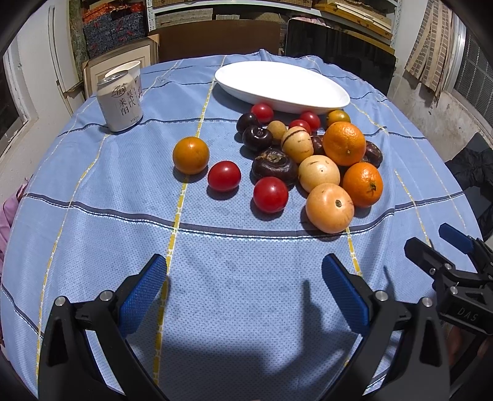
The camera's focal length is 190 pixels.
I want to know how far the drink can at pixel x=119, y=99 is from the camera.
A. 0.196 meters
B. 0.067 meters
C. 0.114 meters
A
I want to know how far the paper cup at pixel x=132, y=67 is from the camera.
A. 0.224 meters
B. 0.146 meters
A
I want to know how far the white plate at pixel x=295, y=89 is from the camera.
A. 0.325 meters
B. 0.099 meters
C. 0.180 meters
A
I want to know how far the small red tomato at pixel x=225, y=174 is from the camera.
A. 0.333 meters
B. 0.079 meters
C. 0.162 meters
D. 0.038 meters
C
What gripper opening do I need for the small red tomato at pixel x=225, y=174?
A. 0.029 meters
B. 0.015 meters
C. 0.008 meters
A
